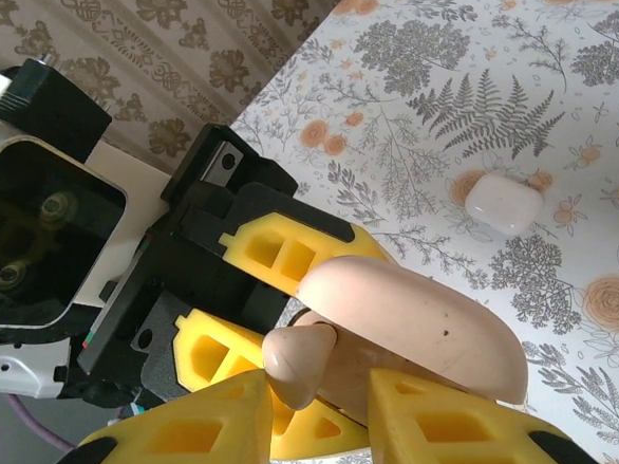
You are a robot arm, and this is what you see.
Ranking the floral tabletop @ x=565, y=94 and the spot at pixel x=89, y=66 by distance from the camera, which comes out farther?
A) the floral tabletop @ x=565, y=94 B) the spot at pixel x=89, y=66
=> B
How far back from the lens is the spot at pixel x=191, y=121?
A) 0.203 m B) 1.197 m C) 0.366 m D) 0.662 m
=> D
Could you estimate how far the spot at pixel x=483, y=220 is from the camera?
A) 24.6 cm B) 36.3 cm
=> B
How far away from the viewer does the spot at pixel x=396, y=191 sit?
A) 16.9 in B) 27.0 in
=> A
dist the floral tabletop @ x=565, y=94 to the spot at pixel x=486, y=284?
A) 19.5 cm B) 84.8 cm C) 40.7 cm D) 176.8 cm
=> A
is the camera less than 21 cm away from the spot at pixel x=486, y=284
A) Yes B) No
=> B
